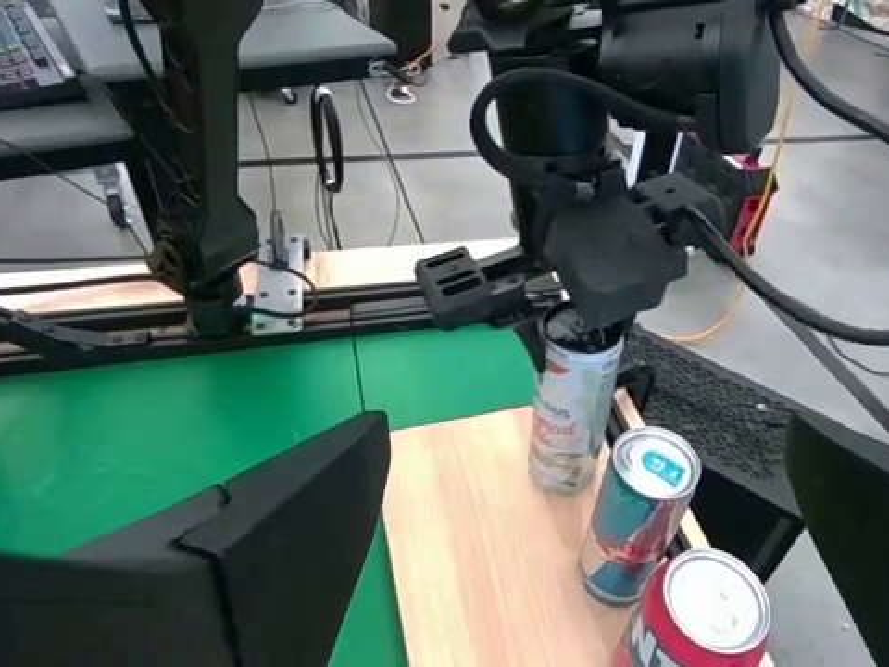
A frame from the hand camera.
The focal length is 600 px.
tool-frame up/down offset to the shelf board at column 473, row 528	242 millimetres down
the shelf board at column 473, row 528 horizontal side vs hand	Left
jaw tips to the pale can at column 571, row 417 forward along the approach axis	274 millimetres
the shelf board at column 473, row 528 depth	455 millimetres
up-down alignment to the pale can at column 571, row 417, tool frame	144 millimetres down
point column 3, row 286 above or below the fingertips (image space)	Above
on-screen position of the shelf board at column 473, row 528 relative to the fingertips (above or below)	Below
